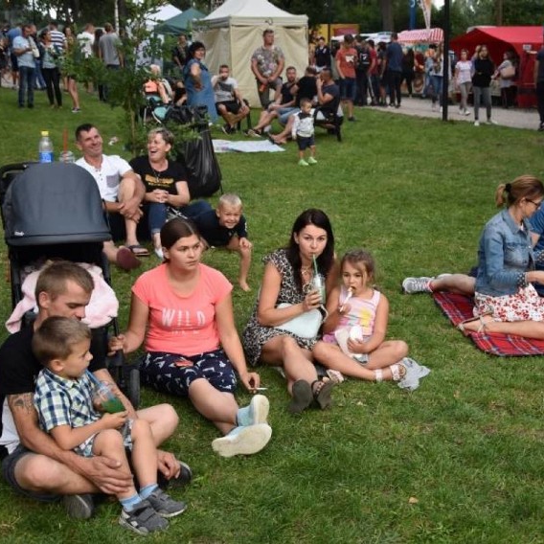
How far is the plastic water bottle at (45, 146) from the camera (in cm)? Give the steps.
Edges: (45, 130), (46, 162)
True span ≈ 22.5 cm
Apparent span = √((46 - 45)² + (162 - 130)²) = 32 px
Focal length ≈ 780 px
Distance from the camera = focal length · true span / apparent span = 780 · 22.5 / 32 = 548.4 cm
